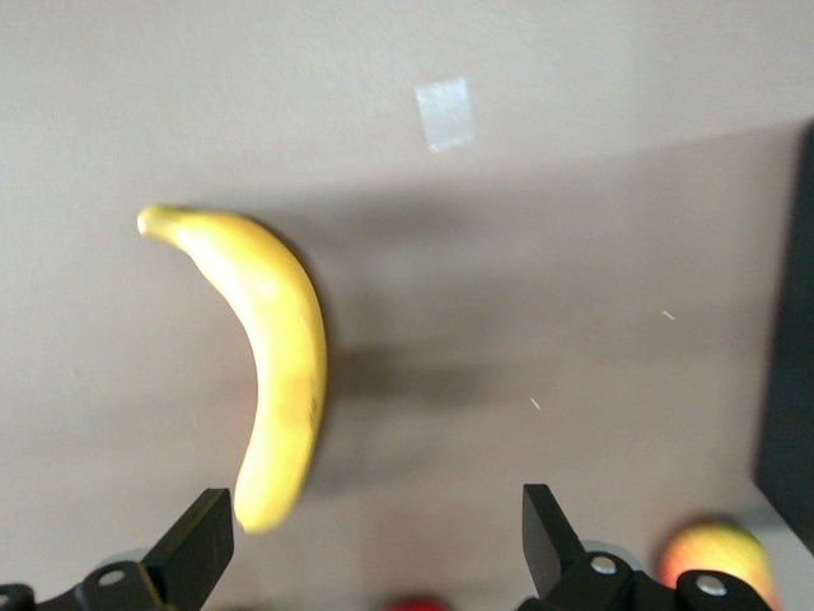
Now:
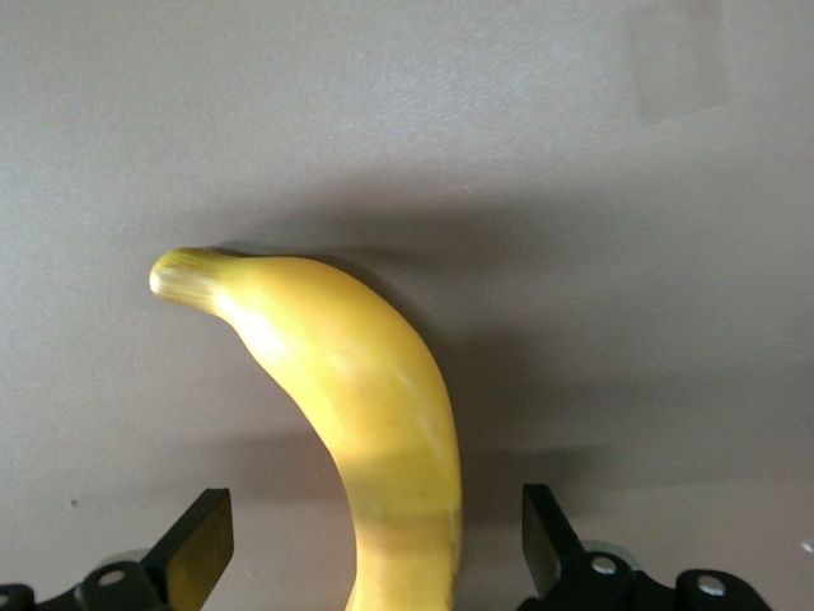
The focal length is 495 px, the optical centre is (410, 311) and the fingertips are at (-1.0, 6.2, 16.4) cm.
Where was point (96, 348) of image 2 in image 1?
[97, 267]
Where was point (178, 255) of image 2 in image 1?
[155, 208]
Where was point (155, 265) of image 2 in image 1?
[140, 213]
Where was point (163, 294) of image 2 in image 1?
[144, 233]
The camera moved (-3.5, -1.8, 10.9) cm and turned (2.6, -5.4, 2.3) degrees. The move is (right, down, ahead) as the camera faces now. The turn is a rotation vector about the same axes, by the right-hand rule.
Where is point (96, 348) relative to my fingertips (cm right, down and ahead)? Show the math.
Same point in image 1: (97, 267)
Lens distortion: small
With the camera's turn undone = (97, 267) rotated by (-2.6, 5.4, -2.3) degrees = (158, 302)
Disparity in x = 158 − 96 = 62 px
Pixels from centre = 158 − 410 = -252 px
Depth = (focal length × move right − pixels from centre × move ahead) / disparity = (495 × (-3.5) − (-252) × 10.9) / 62 = (-1732.5 − (-2746.8)) / 62 = 1014.3 / 62 = 16.4 cm
Right of the camera = (x − centre x) × depth / focal length = (96 − 410) × 16.4 / 495 = -10.4 cm
Down from the camera = (y − centre y) × depth / focal length = (348 − 311) × 16.4 / 495 = 1.2 cm
From the fingertips = (right, down, depth) − fingertips = (-10.4, 1.2, 16.4) − (-1.0, 6.2, 16.4) = (-9.4, -5.0, 0.0) cm
Would the fingertips close on that exact spot? no
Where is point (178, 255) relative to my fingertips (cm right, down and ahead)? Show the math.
Same point in image 1: (155, 208)
Lens distortion: small
With the camera's turn undone = (155, 208) rotated by (-2.6, 5.4, -2.3) degrees = (210, 244)
Disparity in x = 210 − 178 = 32 px
Pixels from centre = 210 − 410 = -200 px
Depth = (focal length × move right − pixels from centre × move ahead) / disparity = (495 × (-3.5) − (-200) × 10.9) / 32 = (-1732.5 − (-2180)) / 32 = 447.5 / 32 = 14.0 cm
Right of the camera = (x − centre x) × depth / focal length = (178 − 410) × 14.0 / 495 = -6.6 cm
Down from the camera = (y − centre y) × depth / focal length = (255 − 311) × 14.0 / 495 = -1.6 cm
From the fingertips = (right, down, depth) − fingertips = (-6.6, -1.6, 14.0) − (-1.0, 6.2, 16.4) = (-5.6, -7.8, -2.4) cm
Would the fingertips close on that exact spot? no
